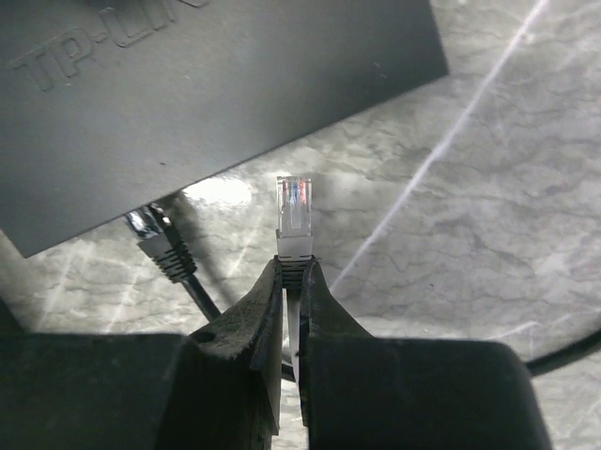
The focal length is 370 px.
[request] Of the TP-Link switch at pixel (236, 94) and the marble table at pixel (488, 244), which is a longer way from the camera?
[reply] The marble table
[request] Checking: how far is the black-booted connector at pixel (155, 235) from my camera right now? Answer in inches. Round it.
[reply] Around 5 in
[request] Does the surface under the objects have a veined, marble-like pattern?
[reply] Yes, it does
[request] How far away from the viewer does the surface at (559, 187) sit? Answer in inches. Round it.
[reply] Around 5 in
[request] What's nearer the camera in this picture, the surface at (516, 262) or the plug at pixel (293, 206)?
[reply] The plug at pixel (293, 206)
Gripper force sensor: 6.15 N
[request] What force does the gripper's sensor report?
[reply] 6.15 N
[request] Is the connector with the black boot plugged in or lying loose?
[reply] Plugged in
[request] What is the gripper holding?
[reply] It is holding a light grey cable with a clear plastic connector on its end.
